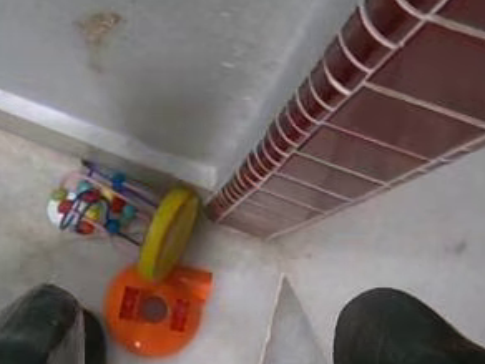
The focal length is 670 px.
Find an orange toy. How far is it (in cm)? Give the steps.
Pixel: (155, 318)
Edges: (105, 311), (201, 311)
Span in the image = 201 - 105 = 96 px
Actual span ~ 9.1 cm
Distance from the camera = focal length * actual span / span in the image = 670 * 9.1 / 96 = 63.5 cm
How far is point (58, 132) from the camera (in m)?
0.560
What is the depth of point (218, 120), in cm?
39.9
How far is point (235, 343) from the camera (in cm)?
64.5
